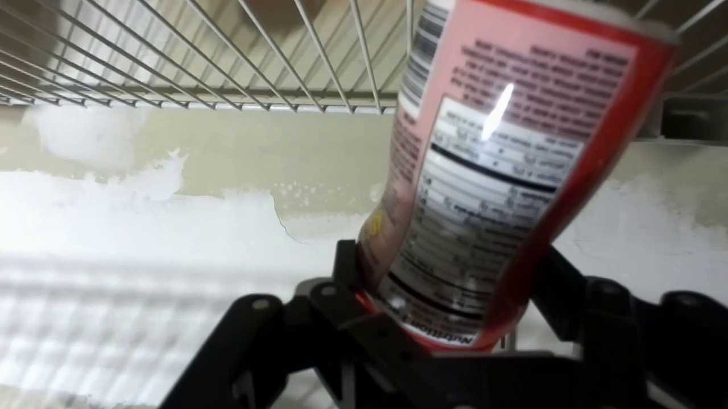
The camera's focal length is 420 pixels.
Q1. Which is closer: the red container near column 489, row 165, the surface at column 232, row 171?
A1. the red container near column 489, row 165

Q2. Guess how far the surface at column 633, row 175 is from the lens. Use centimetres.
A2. 35.4 centimetres

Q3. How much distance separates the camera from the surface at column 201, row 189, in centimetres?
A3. 40.4 centimetres

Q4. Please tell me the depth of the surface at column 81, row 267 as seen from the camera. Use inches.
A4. 16.3 inches

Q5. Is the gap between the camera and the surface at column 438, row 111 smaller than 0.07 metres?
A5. nope

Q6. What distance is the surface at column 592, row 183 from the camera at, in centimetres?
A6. 10.2 centimetres

